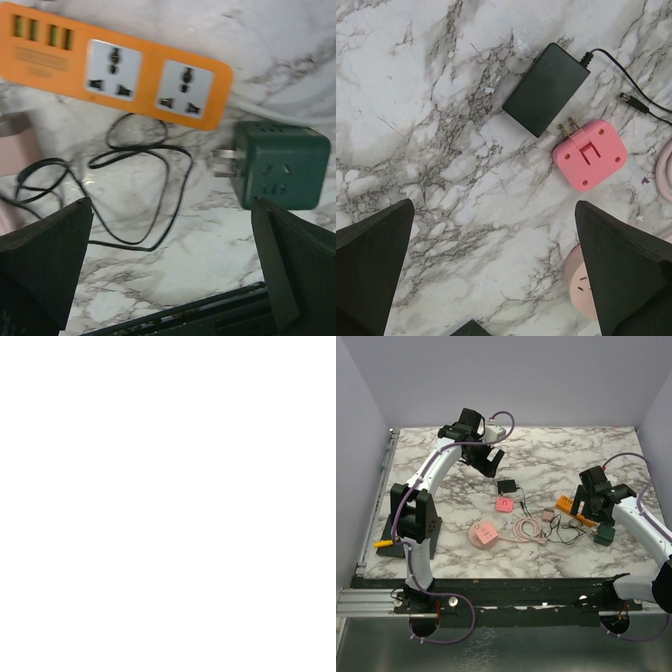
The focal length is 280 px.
Camera distance of pixel (39, 79)? Measure in mm. Number only.

192

Camera distance of the green cube plug at (280, 167)? Measure in mm. Number only.

181

Camera distance of the small beige-pink adapter at (0, 143)? Measure in mm. Number only.

214

Camera distance of the orange power strip at (112, 65)? Measure in mm. Number only.

187

Camera distance of pixel (57, 106)? Measure in mm. Number only.

229

Camera distance of pixel (110, 110)? Measure in mm. Number only.

229

How far away from the viewer does pixel (113, 311) sit? Measure in mm. Number only.

316

